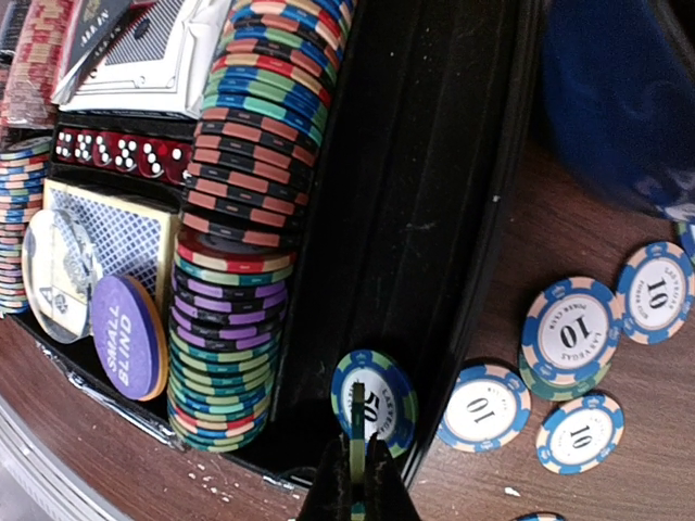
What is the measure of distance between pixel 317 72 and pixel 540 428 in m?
0.150

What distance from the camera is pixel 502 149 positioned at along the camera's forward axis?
8.6 cm

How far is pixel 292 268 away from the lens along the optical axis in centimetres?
11.2

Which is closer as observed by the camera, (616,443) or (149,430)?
(616,443)

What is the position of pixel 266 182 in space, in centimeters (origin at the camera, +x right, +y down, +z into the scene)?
(-2.3, -2.0, 9.4)

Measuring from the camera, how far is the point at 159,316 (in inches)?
4.73

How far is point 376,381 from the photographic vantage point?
0.116 meters

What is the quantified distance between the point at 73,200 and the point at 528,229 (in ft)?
0.598

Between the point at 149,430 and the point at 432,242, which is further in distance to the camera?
the point at 149,430

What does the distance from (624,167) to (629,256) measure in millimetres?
60

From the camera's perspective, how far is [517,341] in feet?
0.404

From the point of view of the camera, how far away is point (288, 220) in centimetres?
10.2

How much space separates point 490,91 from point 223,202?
0.089 meters

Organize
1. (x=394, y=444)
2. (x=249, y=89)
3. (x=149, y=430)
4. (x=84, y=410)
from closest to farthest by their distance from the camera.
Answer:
(x=249, y=89), (x=394, y=444), (x=149, y=430), (x=84, y=410)

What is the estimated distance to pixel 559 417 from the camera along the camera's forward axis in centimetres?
12.0

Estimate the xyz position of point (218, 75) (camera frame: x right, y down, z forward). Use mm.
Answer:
(-37, -51, 90)

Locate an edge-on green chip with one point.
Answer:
(355, 418)

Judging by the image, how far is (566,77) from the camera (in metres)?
0.071
